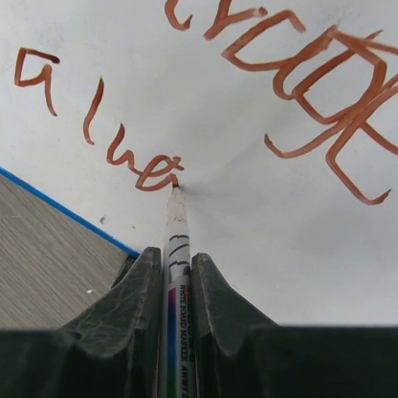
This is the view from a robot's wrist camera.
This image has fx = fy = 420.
What's the z-distance of the marker seen at x=175, y=220 from the camera, in centimeters? 16.4
what is distance of the point at x=60, y=274 to the camera
[centimeters] 27.3
What distance is the point at x=397, y=97 from the camera at, in centimeters? 12.5
Is the separation between the point at x=241, y=11 and the camera under 7 centimeters? Yes or no? No
What's the distance to the point at x=177, y=337 from the camera position, in centimeters? 10.9
Is the point at x=90, y=134 or the point at x=302, y=10 the nearer one? point at x=302, y=10
Is the camera more than 3.3 centimeters away from the point at x=108, y=329? Yes or no? Yes
